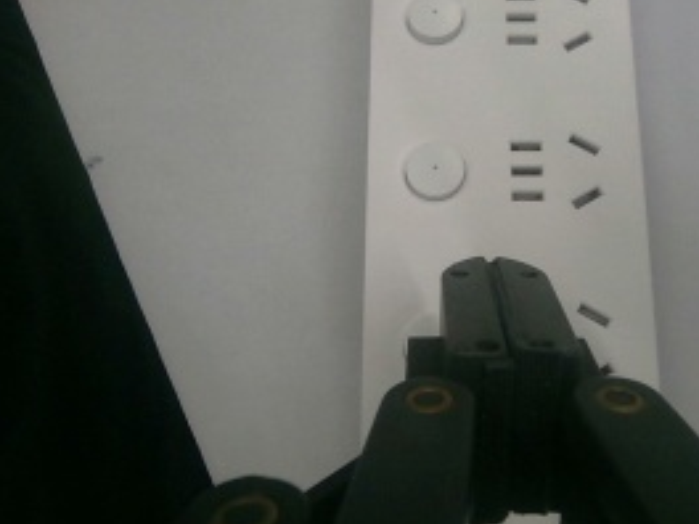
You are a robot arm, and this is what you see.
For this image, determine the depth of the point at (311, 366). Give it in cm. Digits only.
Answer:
16.4
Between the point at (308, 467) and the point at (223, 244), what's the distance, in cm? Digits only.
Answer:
6.8
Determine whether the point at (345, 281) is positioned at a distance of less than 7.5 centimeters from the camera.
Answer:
No
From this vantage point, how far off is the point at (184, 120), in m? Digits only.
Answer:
0.186
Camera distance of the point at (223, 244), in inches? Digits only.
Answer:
6.9
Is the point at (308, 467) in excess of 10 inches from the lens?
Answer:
No
